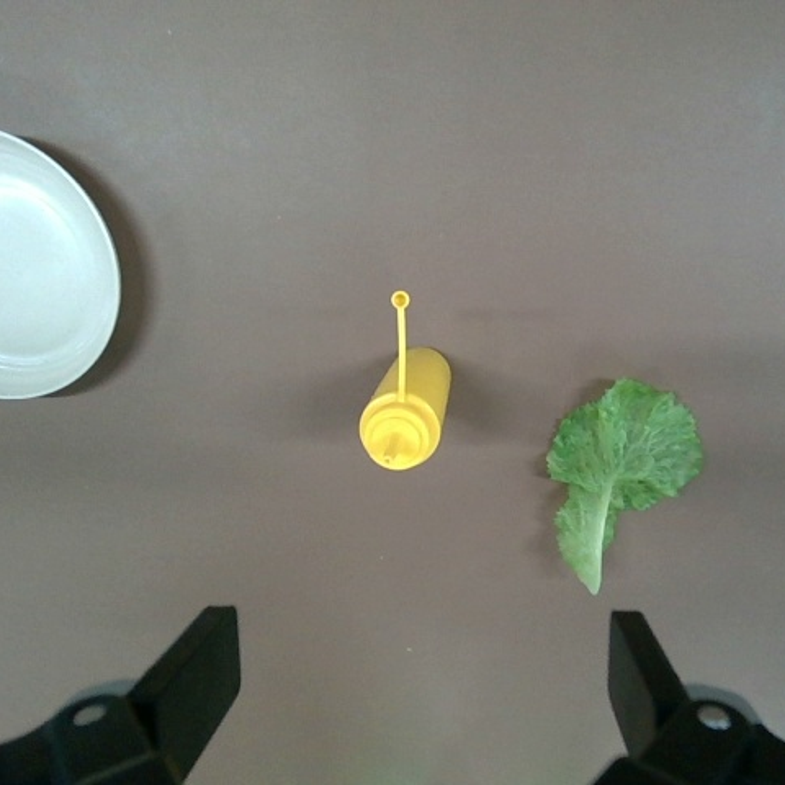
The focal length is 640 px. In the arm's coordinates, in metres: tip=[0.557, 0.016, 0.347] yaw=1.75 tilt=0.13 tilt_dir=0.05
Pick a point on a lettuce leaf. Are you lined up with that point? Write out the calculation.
Lettuce leaf: pixel (625, 450)
Going straight down, the gripper lands at: (460, 364)
Error right in the image ≈ 0.129 m
Error up in the image ≈ -0.067 m
Image right, in the arm's axes = (cos(yaw), sin(yaw)) = (cos(1.75), sin(1.75)) = (-0.178, 0.984)
Image up, in the arm's axes = (-sin(yaw), cos(yaw)) = (-0.984, -0.178)
Move = error right × image right + error up × image up = 0.129 × (-0.178, 0.984) + (-0.067) × (-0.984, -0.178) = (0.043, 0.139) m
New position = tip + move = (0.557, 0.016) + (0.043, 0.139) = (0.600, 0.155) m
Distance to move = √(0.043² + 0.139²) = 0.145 m
Lined up (within 0.02 m)? 0.145 ≥ 0.02, so no
